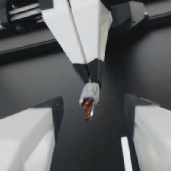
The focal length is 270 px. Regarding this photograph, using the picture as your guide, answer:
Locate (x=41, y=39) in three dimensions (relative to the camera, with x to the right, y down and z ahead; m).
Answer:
(-0.120, -0.125, 0.743)

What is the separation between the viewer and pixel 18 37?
0.80 metres

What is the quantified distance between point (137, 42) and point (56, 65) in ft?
0.61

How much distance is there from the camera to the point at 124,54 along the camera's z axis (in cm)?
56.8

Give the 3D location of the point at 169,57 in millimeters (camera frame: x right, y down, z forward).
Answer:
(161, -54, 516)

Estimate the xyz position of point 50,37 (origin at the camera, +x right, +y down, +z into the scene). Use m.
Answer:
(-0.094, -0.130, 0.738)

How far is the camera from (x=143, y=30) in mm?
628

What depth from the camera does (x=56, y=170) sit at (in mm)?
382

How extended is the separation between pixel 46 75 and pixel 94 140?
0.761 ft

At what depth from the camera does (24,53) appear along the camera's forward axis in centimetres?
69.3

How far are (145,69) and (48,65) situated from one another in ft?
0.75

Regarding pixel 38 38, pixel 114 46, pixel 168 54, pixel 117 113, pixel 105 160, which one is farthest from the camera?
pixel 38 38

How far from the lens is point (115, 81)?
50.6 cm

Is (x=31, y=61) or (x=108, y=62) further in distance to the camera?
(x=31, y=61)

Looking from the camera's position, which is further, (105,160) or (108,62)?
(108,62)

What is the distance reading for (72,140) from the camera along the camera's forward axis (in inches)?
16.45

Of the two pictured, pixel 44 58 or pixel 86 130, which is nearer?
pixel 86 130

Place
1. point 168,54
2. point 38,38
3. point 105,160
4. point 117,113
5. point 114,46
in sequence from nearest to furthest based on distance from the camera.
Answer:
point 105,160, point 117,113, point 168,54, point 114,46, point 38,38

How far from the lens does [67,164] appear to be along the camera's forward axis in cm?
38.4

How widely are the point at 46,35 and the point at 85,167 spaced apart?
469 mm

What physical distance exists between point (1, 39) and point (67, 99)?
42.0 cm

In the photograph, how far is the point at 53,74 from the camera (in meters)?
0.58

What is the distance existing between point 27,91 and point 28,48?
6.61 inches
